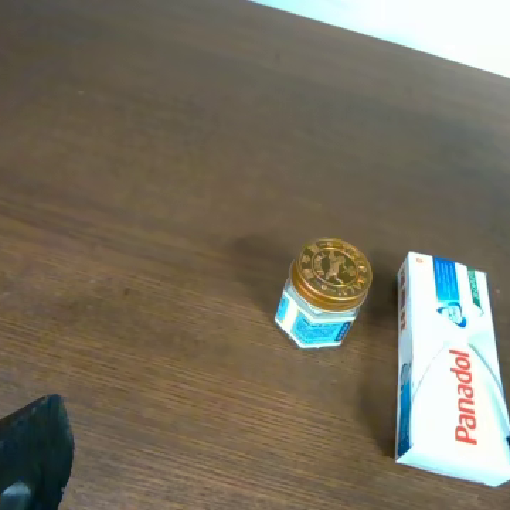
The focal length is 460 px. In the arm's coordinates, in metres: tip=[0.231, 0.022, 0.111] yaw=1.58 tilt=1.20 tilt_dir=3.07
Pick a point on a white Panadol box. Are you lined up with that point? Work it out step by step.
White Panadol box: at (452, 408)
Where the gripper would land if it went straight down: below the image
Error right in the image ≈ 0.095 m
Error up in the image ≈ 0.053 m
Image right, in the arm's axes = (cos(yaw), sin(yaw)) = (cos(1.58), sin(1.58)) = (-0.009, 1.000)
Image up, in the arm's axes = (-sin(yaw), cos(yaw)) = (-1.000, -0.009)
Move = error right × image right + error up × image up = 0.095 × (-0.009, 1.000) + 0.053 × (-1.000, -0.009) = (-0.054, 0.095) m
Target = tip + move = (0.231, 0.022) + (-0.054, 0.095) = (0.177, 0.117) m
Length of the move = √((-0.054)² + 0.095²) = 0.109 m
Lined up (within 0.02 m)? 0.109 ≥ 0.02, so no
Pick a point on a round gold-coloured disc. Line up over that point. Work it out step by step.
Round gold-coloured disc: at (332, 268)
Where the gripper would land if it went straight down: below the image
Error right in the image ≈ 0.032 m
Error up in the image ≈ 0.108 m
Image right, in the arm's axes = (cos(yaw), sin(yaw)) = (cos(1.58), sin(1.58)) = (-0.009, 1.000)
Image up, in the arm's axes = (-sin(yaw), cos(yaw)) = (-1.000, -0.009)
Move = error right × image right + error up × image up = 0.032 × (-0.009, 1.000) + 0.108 × (-1.000, -0.009) = (-0.108, 0.031) m
Target = tip + move = (0.231, 0.022) + (-0.108, 0.031) = (0.123, 0.053) m
Length of the move = √((-0.108)² + 0.031²) = 0.112 m
Lined up to begin with (within 0.02 m)? 0.112 ≥ 0.02, so no
